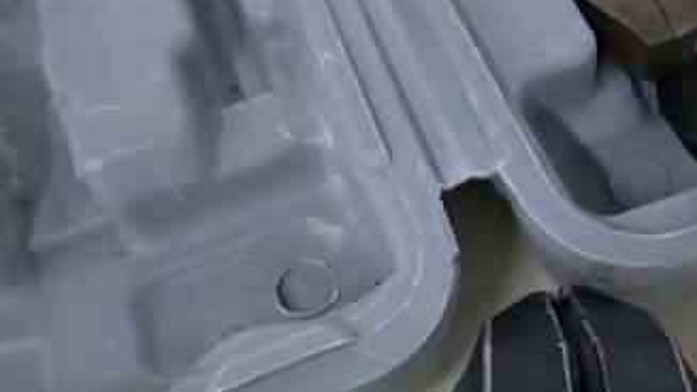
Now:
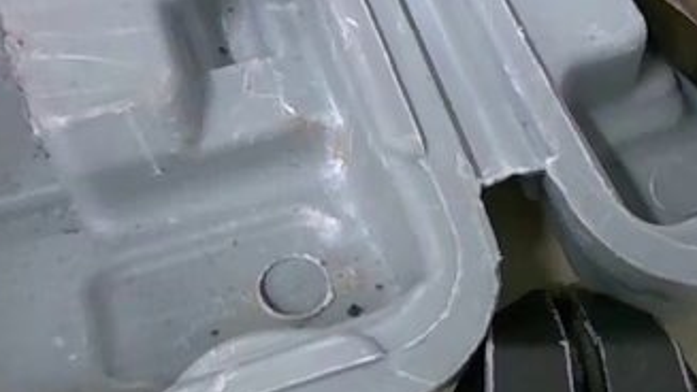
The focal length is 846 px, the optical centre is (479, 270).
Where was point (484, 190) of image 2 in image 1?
[444, 193]
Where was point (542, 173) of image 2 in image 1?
[496, 175]
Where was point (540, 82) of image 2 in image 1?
[494, 94]
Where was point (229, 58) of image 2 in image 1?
[240, 95]
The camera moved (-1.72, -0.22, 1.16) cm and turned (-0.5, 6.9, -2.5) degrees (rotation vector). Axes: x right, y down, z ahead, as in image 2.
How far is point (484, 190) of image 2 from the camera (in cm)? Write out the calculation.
In image 1: (444, 193)
Lens distortion: small
Without the rotation = (444, 193) rotated by (0.5, -6.9, 2.5) degrees = (345, 181)
Disparity in x = 345 - 484 = -139 px
Pixels from centre = 345 - 479 = -134 px
Depth = (focal length * move right - pixels from centre * move ahead) / disparity = (846 * (-1.72) - (-134) * 1.16) / (-139) = (-1455.12 - (-155.44)) / (-139) = -1299.68 / (-139) = 9.4 cm
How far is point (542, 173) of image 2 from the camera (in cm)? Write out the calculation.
In image 1: (496, 175)
Lens distortion: small
Without the rotation = (496, 175) rotated by (0.5, -6.9, 2.5) degrees = (398, 166)
Disparity in x = 398 - 542 = -144 px
Pixels from centre = 398 - 479 = -81 px
Depth = (focal length * move right - pixels from centre * move ahead) / disparity = (846 * (-1.72) - (-81) * 1.16) / (-144) = (-1455.12 - (-93.96)) / (-144) = -1361.16 / (-144) = 9.5 cm
